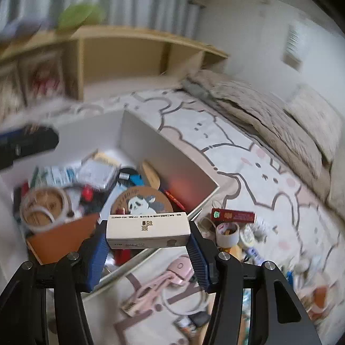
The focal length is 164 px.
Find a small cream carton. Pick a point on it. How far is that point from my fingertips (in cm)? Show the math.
Where the fingertips would meet: pixel (149, 228), depth: about 12.9 cm
Small cream carton: pixel (148, 229), depth: about 10.2 cm
Ahead = object depth - fingertip depth = 10.2 - 12.9 = -2.7 cm
Right of the fingertips: about -0.1 cm
Down from the fingertips: about -0.6 cm
Straight-line distance = sqrt(ahead^2 + right^2 + down^2) = sqrt((-2.7)^2 + (-0.1)^2 + (-0.6)^2) = 2.8 cm
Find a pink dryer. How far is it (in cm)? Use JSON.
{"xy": [163, 281], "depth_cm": 21.8}
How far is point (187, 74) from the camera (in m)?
0.748
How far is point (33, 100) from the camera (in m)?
0.444
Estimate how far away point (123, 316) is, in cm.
18.7
